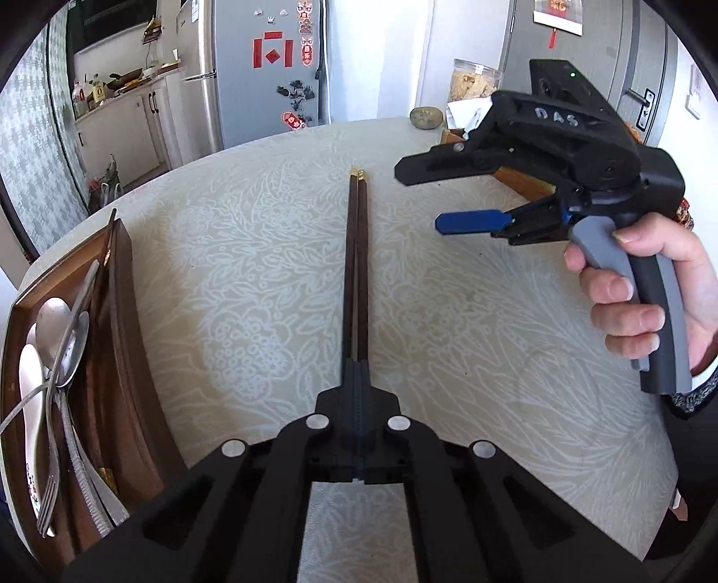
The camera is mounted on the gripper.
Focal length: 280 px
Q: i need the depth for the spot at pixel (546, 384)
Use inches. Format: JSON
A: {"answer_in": 5.2}
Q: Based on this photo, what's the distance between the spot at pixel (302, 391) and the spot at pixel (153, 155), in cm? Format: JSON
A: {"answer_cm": 213.6}
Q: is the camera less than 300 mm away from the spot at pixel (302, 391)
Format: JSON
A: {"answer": true}
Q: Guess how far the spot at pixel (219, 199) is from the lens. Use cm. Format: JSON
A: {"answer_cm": 23.4}
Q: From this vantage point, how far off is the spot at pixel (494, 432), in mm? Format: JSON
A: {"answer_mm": 117}
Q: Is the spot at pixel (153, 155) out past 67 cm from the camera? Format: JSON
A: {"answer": true}
